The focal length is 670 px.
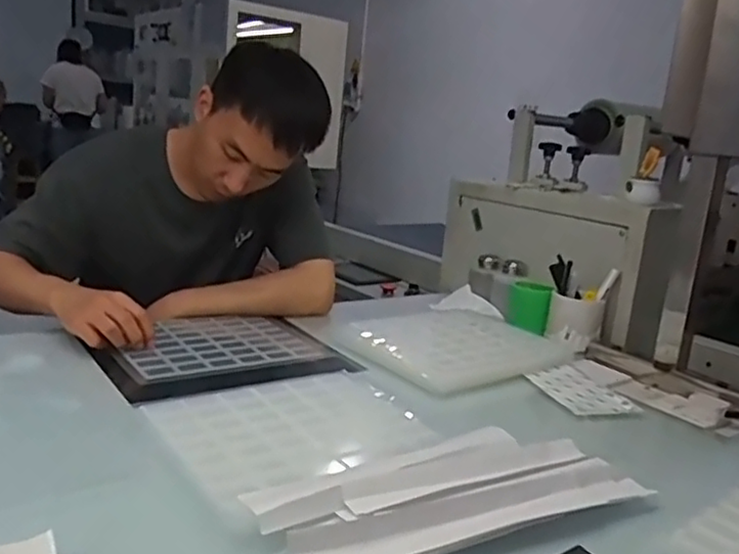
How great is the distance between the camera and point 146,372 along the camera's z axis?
0.856 meters

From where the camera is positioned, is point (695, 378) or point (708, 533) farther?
point (695, 378)

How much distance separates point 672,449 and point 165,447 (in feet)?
1.951

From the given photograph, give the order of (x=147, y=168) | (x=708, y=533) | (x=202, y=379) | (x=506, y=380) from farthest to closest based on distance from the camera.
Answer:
(x=147, y=168) → (x=506, y=380) → (x=202, y=379) → (x=708, y=533)

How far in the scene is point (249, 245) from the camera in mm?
1284

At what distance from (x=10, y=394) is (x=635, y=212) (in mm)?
983

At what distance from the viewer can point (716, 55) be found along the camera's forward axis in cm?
99.0

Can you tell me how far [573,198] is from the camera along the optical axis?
4.198 feet

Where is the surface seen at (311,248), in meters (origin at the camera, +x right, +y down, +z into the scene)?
(-0.115, -0.056, 1.335)

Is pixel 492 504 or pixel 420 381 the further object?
pixel 420 381

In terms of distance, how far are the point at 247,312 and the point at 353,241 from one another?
85.3cm

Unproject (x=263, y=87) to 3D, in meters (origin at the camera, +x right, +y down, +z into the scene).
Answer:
(-0.166, -0.298, 1.050)

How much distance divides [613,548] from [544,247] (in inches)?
31.59

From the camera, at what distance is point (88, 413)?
735 mm

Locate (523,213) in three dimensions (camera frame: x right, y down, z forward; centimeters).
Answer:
(30.9, -12.8, 134.1)

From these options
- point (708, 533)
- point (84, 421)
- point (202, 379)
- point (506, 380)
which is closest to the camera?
point (708, 533)

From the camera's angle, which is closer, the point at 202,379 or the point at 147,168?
the point at 202,379

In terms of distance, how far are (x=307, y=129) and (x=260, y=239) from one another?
0.292 metres

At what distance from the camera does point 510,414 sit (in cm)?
86.8

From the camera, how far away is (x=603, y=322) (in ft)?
3.763

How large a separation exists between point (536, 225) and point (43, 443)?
960mm

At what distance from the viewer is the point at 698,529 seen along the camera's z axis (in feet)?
1.902

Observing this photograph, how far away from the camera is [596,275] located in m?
1.212
